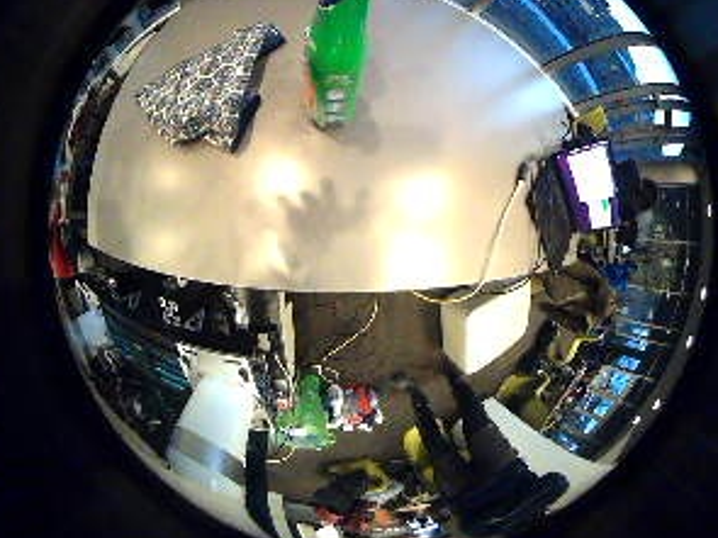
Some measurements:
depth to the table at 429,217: 11.6 inches
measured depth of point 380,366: 46.3 inches
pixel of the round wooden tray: Not in frame
